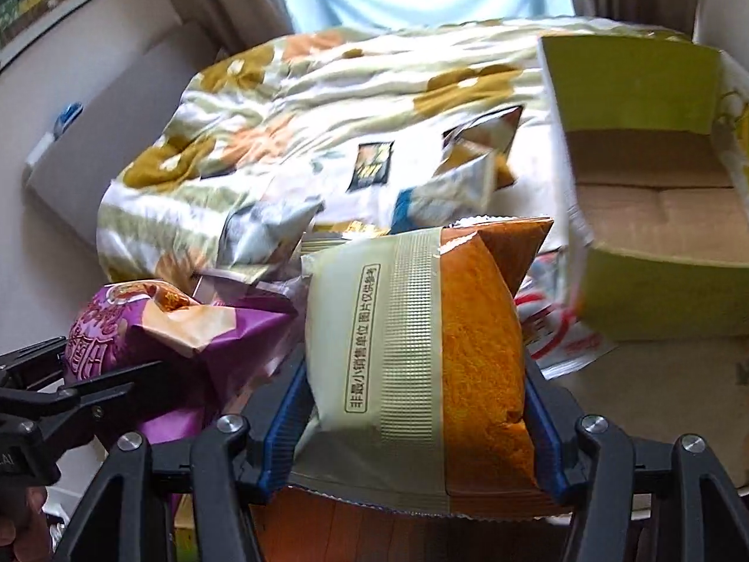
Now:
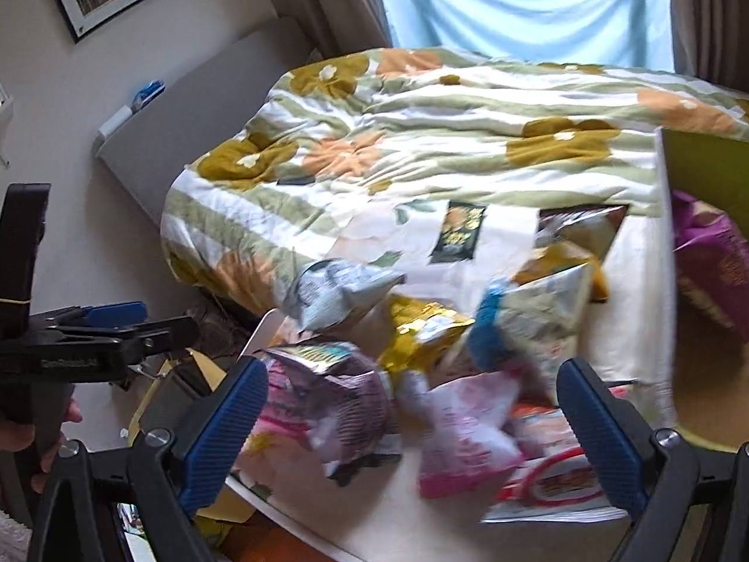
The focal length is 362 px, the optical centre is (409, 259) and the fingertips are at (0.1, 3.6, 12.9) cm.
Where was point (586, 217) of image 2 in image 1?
[483, 121]
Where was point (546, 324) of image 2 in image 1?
[457, 207]
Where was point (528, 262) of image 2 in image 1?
[436, 171]
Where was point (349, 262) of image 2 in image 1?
[271, 202]
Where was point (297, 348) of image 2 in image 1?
[227, 270]
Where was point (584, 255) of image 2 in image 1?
[485, 150]
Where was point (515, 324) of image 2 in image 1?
[427, 211]
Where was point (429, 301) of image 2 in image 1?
[350, 222]
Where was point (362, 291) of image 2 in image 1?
[285, 222]
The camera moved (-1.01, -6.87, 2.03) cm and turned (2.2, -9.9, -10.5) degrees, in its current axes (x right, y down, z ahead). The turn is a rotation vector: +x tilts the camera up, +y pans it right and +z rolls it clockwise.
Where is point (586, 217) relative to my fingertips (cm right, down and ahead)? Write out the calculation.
Same point in image 1: (483, 121)
Lens distortion: too large to triangulate
Estimated depth ≈ 31.0 cm
Right of the camera ≈ 16.7 cm
Down from the camera ≈ -3.9 cm
Offset = (right, down, depth) - fingertips = (16.7, -3.9, 31.0) - (0.1, 3.6, 12.9) = (16.6, -7.5, 18.1) cm
Between the fingers? no
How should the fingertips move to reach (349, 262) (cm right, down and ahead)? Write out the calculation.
Same point in image 1: (271, 202)
Lens distortion: too large to triangulate
Estimated depth ≈ 36.0 cm
Right of the camera = (x - centre x) * depth / focal length = (349 - 409) * 36.0 / 362 = -6.0 cm
Down from the camera = (y - centre y) * depth / focal length = (262 - 259) * 36.0 / 362 = 0.3 cm
Offset = (right, down, depth) - fingertips = (-6.0, 0.3, 36.0) - (0.1, 3.6, 12.9) = (-6.1, -3.3, 23.1) cm
Between the fingers? no
